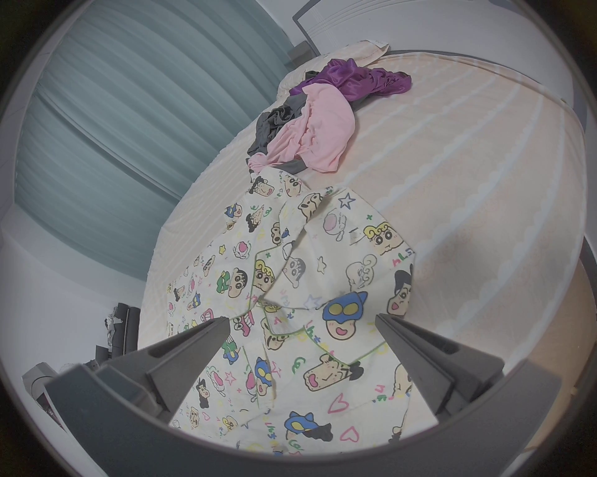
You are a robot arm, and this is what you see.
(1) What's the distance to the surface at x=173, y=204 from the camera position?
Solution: Depth: 54.4 inches.
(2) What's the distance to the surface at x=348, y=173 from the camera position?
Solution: Depth: 9.8 inches.
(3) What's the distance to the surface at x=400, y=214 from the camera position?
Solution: Depth: 6.8 inches.
